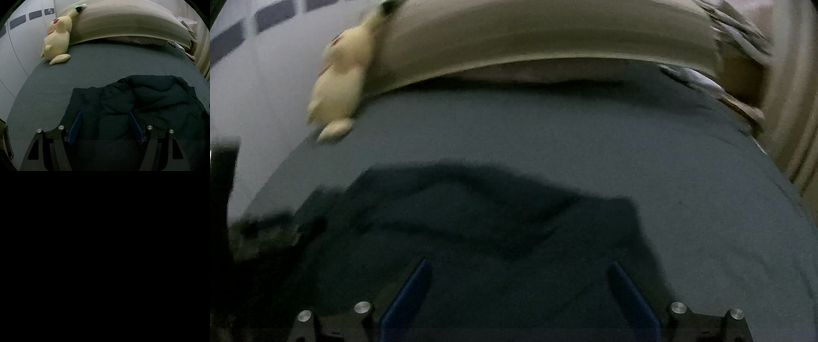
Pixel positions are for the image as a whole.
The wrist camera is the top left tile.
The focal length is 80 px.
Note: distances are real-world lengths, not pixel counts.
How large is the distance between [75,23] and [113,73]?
478mm

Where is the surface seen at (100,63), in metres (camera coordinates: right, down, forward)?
(-0.015, -0.111, 0.316)

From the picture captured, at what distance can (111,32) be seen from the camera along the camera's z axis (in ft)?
1.38

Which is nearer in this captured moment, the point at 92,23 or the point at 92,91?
the point at 92,91

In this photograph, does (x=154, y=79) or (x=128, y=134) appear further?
(x=154, y=79)

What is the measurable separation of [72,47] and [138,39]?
0.47 m

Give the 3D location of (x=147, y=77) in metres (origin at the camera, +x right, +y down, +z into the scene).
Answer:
(0.087, -0.027, 0.146)

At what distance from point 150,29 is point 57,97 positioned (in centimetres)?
62.0

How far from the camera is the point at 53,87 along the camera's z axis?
0.806ft

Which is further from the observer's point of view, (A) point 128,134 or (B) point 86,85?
(B) point 86,85

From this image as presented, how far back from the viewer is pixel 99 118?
13.2 cm

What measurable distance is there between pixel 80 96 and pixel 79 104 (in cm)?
2.2

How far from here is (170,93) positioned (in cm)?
12.1

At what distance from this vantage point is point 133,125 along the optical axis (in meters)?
0.09

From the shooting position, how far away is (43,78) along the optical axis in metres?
0.28

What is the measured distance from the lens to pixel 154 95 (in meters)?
0.13

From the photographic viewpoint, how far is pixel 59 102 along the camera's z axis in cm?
20.7

